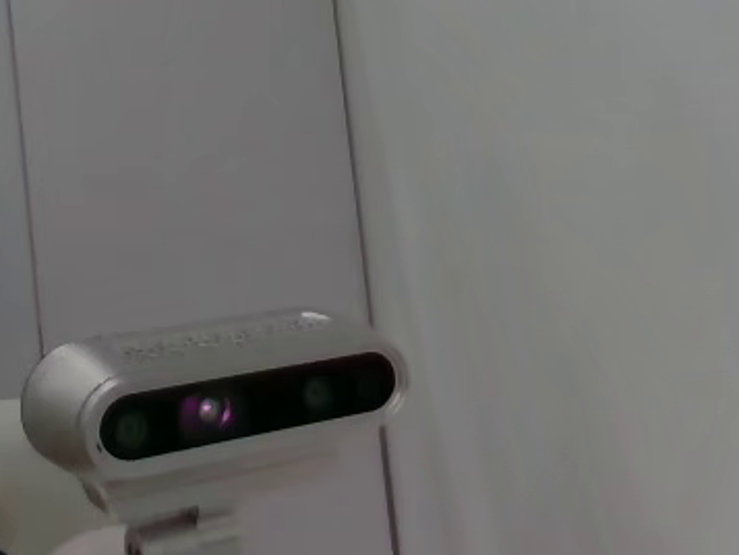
Find the distance between the point at 491,384 and the camera. (Unit: cm) Roughly is fine. Answer: 92cm
Now determine: the point at 286,181 or the point at 667,371, which is farther from the camera? Answer: The point at 286,181
What depth would a depth sensor at the camera report for the point at 104,100? (Unit: cm) Roughly is fine. Answer: 102cm
How far does the point at 321,19 lie from the point of view of this shot? (Unit: cm) Roughly is fine. Answer: 106cm
Range to the point at 301,201? (Unit: cm) Roughly is fine. Answer: 105cm
Compute the depth of the point at 133,313 in camera coordinates. (Unit: cm) Roughly is fine. Answer: 102cm
Can you estimate how far the point at 491,384 is from the point at 667,371? (Unit: cm) Roughly is fine. Answer: 23cm
How far are the point at 104,100 and the point at 286,181 from each other? (Unit: cm) Roughly is fine. Answer: 16cm
